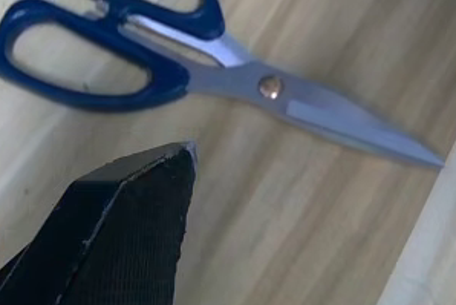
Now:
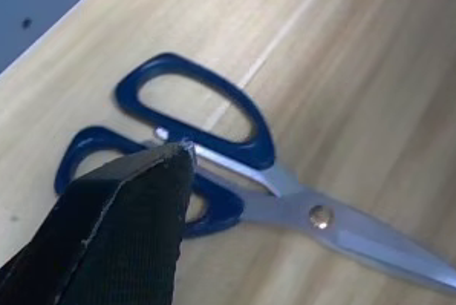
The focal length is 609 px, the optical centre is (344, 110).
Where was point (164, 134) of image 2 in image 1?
[106, 5]
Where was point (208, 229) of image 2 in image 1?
[151, 100]
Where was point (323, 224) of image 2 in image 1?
[274, 94]
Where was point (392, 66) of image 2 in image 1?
out of view
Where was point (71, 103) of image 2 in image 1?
out of view
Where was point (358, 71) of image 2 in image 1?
out of view
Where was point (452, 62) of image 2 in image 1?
out of view
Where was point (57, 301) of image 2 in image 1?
on the gripper
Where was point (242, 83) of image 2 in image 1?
out of view
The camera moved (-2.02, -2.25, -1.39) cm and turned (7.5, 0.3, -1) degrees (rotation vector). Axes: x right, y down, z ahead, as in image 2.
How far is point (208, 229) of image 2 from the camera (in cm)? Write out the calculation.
In image 1: (151, 100)
Lens distortion: small
Corrected for the turn = (151, 100) rotated by (-7.5, -0.3, 1) degrees = (146, 177)
Disparity in x = 146 − 208 = -62 px
Pixels from centre = 146 − 344 = -198 px
Depth = (focal length × move right − pixels from centre × move ahead) / disparity = (609 × (-2.02) − (-198) × (-1.39)) / (-62) = (-1230.18 − 275.22) / (-62) = -1505.4 / (-62) = 24.3 cm
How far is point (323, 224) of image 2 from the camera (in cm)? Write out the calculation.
In image 1: (274, 94)
Lens distortion: small
Corrected for the turn = (274, 94) rotated by (-7.5, -0.3, 1) degrees = (270, 173)
Disparity in x = 270 − 323 = -53 px
Pixels from centre = 270 − 344 = -74 px
Depth = (focal length × move right − pixels from centre × move ahead) / disparity = (609 × (-2.02) − (-74) × (-1.39)) / (-53) = (-1230.18 − 102.86) / (-53) = -1333.04 / (-53) = 25.2 cm
